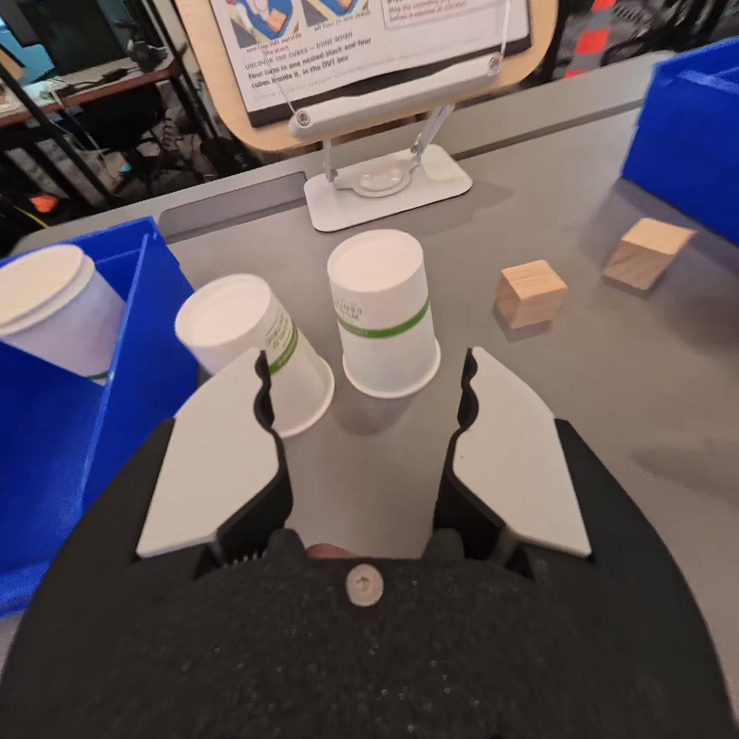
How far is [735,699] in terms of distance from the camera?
14.7 cm

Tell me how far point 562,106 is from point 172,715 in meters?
0.756

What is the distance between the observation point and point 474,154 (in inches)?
18.77

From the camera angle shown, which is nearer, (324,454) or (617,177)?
(324,454)

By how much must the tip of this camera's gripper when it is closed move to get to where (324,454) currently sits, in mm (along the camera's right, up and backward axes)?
(-35, -77, -103)

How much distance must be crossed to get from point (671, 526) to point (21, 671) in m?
0.276

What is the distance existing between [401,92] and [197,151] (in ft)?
10.551

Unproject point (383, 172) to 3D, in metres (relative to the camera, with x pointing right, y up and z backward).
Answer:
(0.021, 0.294, -0.463)

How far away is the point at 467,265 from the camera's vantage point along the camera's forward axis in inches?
13.43

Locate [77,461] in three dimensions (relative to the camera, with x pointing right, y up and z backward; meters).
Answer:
(-0.260, -0.082, -0.276)

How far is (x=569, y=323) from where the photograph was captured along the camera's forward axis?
0.911 feet

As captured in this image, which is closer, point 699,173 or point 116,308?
point 116,308

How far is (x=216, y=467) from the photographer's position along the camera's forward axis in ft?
0.238

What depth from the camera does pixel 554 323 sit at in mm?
281

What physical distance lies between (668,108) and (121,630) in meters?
0.515

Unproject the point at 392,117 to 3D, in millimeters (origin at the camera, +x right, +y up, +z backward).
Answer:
(23, 259, -318)

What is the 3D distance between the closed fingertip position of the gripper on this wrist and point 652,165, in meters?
0.427

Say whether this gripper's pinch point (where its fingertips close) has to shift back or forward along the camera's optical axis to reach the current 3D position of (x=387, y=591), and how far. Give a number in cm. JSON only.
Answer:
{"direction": "back", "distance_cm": 9.5}

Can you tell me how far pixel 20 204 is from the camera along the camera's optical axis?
1043 mm

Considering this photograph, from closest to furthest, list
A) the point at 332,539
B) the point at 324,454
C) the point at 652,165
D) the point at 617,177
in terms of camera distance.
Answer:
the point at 332,539, the point at 324,454, the point at 652,165, the point at 617,177

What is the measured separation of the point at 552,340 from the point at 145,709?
0.306m

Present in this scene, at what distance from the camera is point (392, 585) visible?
0.049 meters

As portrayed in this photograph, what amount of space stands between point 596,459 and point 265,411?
0.301 feet

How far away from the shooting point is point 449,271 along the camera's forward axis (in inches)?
13.39

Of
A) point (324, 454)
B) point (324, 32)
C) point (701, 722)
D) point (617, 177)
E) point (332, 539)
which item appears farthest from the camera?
point (617, 177)

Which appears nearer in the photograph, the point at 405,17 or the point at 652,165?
the point at 405,17

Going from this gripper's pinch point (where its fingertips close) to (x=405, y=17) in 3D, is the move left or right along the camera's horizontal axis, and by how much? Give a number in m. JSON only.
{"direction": "right", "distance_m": 0.034}
